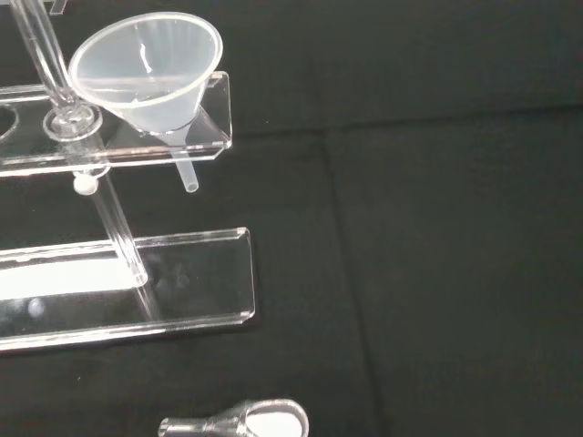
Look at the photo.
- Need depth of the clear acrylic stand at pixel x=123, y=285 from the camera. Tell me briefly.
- The distance between the lens and the clear acrylic stand at pixel x=123, y=285 is 48.3 centimetres.
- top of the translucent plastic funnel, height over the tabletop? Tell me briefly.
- The top of the translucent plastic funnel is 22.7 centimetres above the tabletop.
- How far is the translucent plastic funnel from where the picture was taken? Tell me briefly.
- The translucent plastic funnel is at a depth of 34.2 centimetres.
